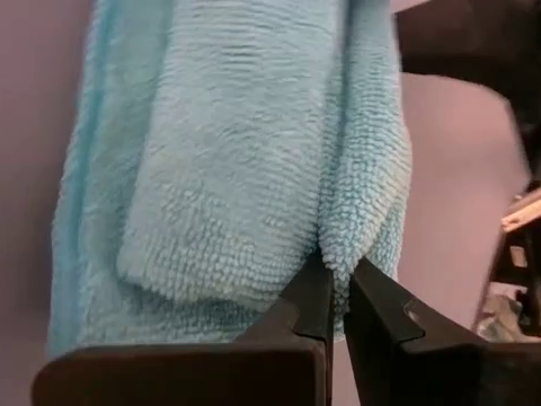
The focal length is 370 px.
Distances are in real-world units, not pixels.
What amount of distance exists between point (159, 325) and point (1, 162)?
51 mm

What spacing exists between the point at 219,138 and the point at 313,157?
0.026m

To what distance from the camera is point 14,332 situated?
0.090 metres

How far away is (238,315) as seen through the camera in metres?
0.098

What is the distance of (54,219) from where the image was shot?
0.311ft

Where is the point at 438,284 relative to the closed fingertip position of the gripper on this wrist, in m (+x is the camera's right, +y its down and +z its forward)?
(0.121, 0.048, 0.184)

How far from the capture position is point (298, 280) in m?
0.084

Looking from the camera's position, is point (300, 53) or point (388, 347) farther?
point (300, 53)

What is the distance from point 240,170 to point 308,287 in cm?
3.5

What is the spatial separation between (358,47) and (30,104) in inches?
3.46

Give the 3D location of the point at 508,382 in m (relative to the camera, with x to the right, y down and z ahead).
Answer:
(0.024, 0.018, 0.034)

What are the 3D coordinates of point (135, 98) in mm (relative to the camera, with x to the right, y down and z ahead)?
(-35, -27, 99)

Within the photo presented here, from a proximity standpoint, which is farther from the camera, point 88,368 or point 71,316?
point 71,316

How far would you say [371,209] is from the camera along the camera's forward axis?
3.81 inches

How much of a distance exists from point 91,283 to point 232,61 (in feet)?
0.218

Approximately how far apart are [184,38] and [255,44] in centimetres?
1.9

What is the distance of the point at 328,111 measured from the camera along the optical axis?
104 mm

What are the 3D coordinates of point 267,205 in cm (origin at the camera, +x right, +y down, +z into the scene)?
(-0.1, 0.1, 9.6)

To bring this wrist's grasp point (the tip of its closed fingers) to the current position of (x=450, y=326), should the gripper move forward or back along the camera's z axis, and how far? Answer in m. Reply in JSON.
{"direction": "back", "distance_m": 0.048}

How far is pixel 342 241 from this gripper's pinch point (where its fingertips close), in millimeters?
18

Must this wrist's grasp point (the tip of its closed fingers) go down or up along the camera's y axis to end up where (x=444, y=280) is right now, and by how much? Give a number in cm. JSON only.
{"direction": "down", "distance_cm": 4.6}

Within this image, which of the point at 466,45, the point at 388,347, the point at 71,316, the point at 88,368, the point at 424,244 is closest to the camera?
the point at 88,368

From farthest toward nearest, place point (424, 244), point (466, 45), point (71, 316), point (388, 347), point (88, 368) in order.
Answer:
point (424, 244), point (466, 45), point (71, 316), point (388, 347), point (88, 368)

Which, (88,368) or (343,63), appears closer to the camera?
(88,368)

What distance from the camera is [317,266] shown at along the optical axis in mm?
92

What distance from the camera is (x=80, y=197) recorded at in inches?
3.71

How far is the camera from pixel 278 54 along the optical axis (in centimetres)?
10.1
